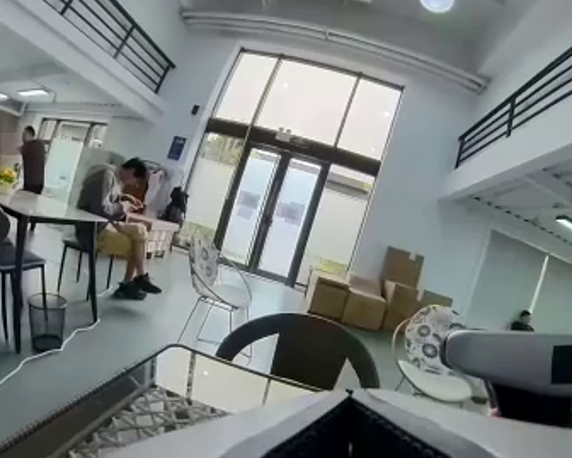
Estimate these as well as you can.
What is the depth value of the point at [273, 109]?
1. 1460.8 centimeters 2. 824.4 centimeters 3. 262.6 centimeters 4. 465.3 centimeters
4
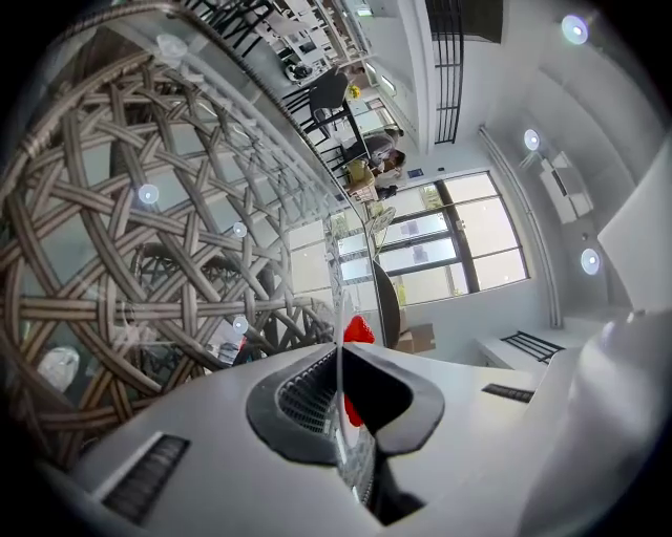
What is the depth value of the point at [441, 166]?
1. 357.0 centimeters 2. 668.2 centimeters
1
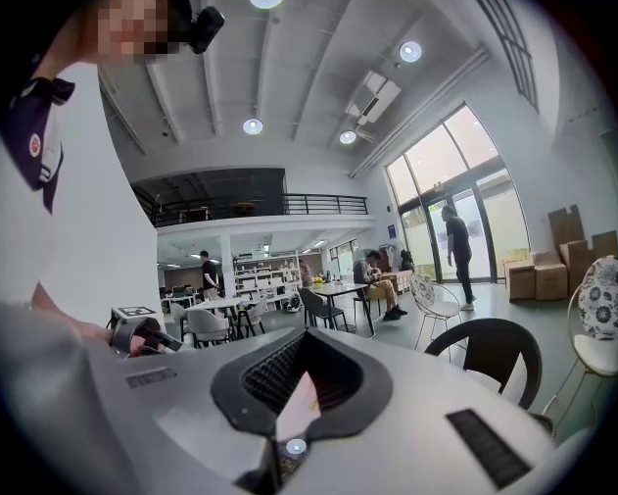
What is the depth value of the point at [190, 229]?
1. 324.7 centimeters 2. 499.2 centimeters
1
